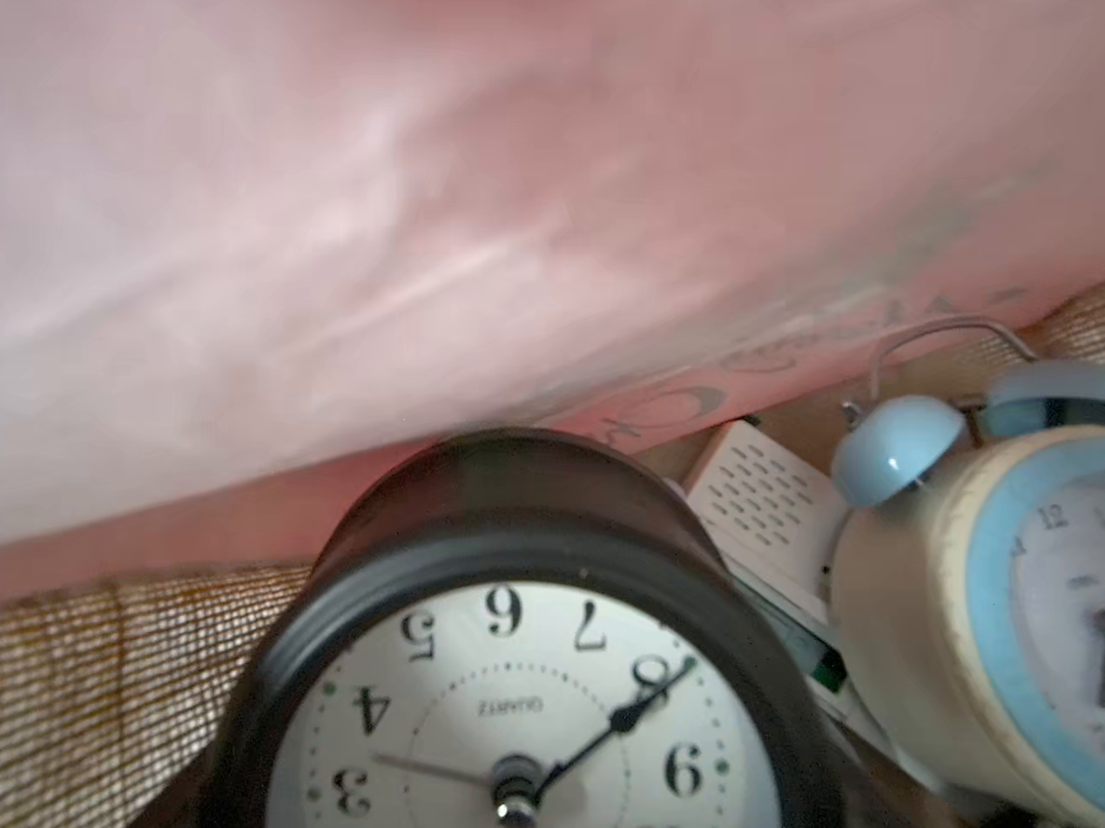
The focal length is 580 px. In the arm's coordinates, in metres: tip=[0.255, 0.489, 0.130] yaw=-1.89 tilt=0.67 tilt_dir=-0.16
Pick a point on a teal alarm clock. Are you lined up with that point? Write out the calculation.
Teal alarm clock: at (1088, 617)
Where the gripper would land if lowered vertically: (519, 753)
Offset right in the picture ≈ 0.116 m
Offset up in the picture ≈ 0.017 m
Picture right, in the arm's axes = (cos(yaw), sin(yaw)) = (cos(-1.89), sin(-1.89)) = (-0.314, -0.949)
Picture up, in the arm's axes = (-sin(yaw), cos(yaw)) = (0.949, -0.314)
Move = offset right × picture right + offset up × picture up = 0.116 × (-0.314, -0.949) + 0.017 × (0.949, -0.314) = (-0.020, -0.115) m
New position = tip + move = (0.255, 0.489) + (-0.020, -0.115) = (0.235, 0.374) m
Length of the move = √((-0.020)² + (-0.115)²) = 0.117 m
Lined up (within 0.02 m)? 0.117 ≥ 0.02, so no
